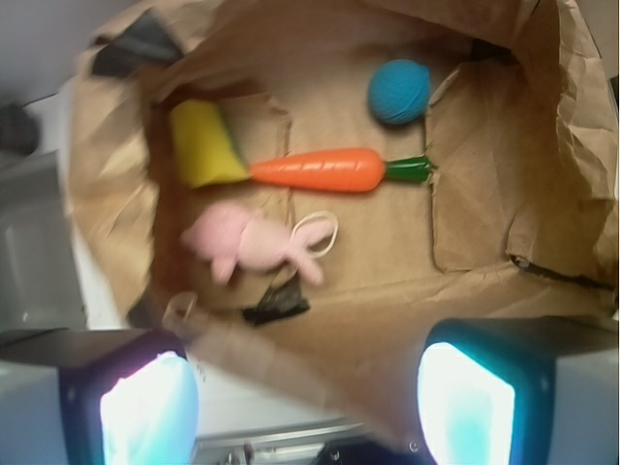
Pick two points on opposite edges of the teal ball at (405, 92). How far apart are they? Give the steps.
Actual size ≈ 4.0 cm
Edge pixels: (367, 92), (430, 92)
Apparent size = 430 − 367 = 63 px
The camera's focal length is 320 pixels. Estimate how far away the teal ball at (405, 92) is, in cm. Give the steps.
Distance = focal length × actual size ÷ apparent size = 320 × 4.0 ÷ 63 = 20.3 cm
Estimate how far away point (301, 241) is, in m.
0.201
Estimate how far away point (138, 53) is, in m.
0.130
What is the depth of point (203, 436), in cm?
24.1
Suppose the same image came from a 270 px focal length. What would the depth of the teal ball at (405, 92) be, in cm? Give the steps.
Distance = focal length × actual size ÷ apparent size = 270 × 4.0 ÷ 63 = 17.1 cm
